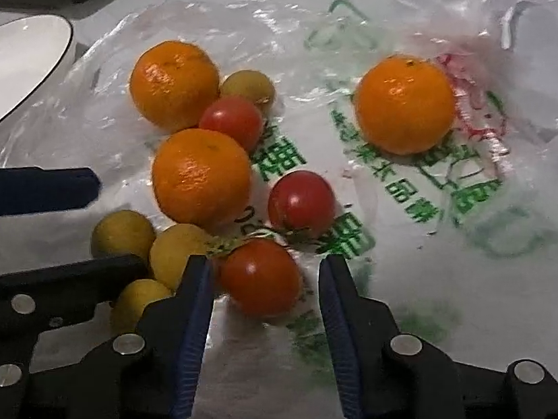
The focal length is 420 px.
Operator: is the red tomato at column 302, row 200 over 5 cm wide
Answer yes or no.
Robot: no
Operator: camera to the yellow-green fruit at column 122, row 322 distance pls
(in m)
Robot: 0.124 m
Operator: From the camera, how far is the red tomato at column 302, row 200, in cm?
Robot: 14.5 cm
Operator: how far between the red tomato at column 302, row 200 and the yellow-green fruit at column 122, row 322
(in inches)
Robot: 3.0 in
